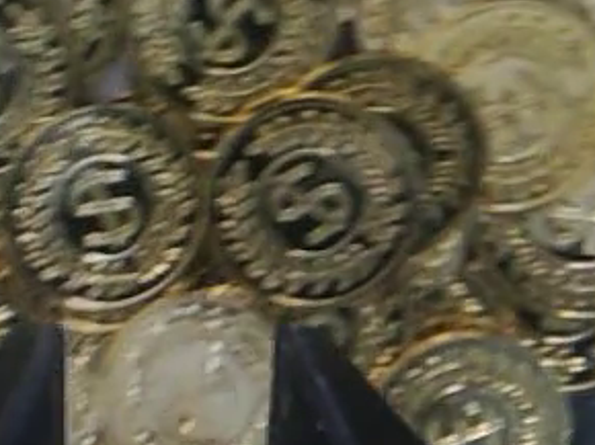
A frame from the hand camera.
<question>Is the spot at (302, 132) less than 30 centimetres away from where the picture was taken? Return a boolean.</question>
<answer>true</answer>
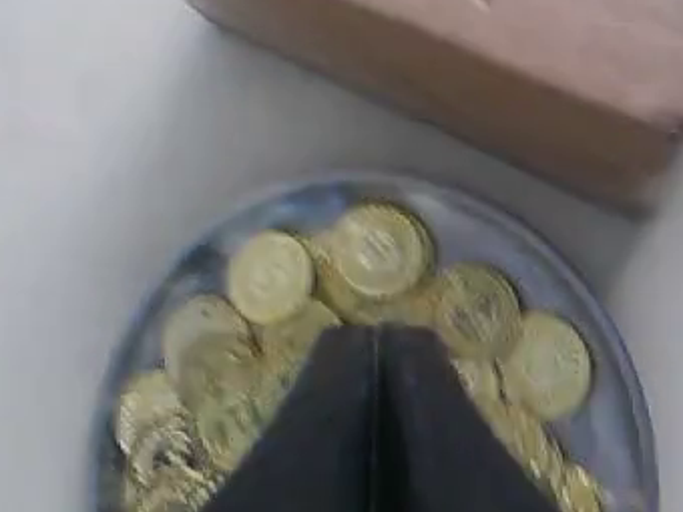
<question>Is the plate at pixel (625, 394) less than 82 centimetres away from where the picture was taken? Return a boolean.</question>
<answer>true</answer>
